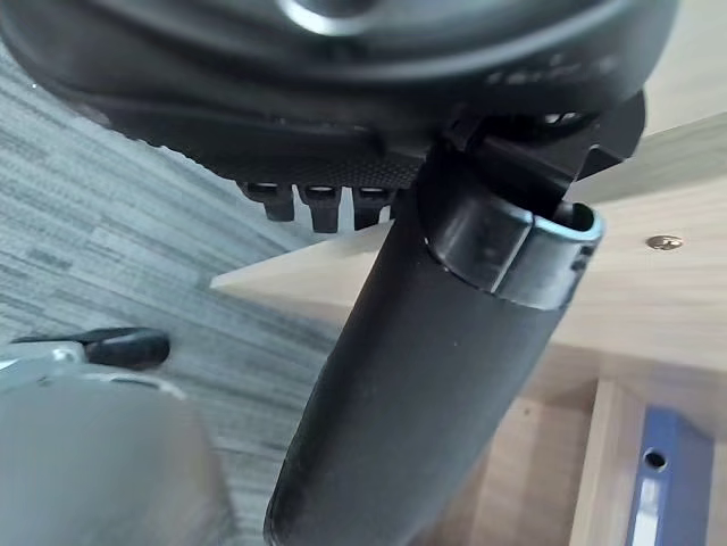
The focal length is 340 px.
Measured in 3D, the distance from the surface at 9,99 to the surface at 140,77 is twenty-seven inches.
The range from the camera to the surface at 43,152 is nineteen inches.
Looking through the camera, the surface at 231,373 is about twenty-four inches away.
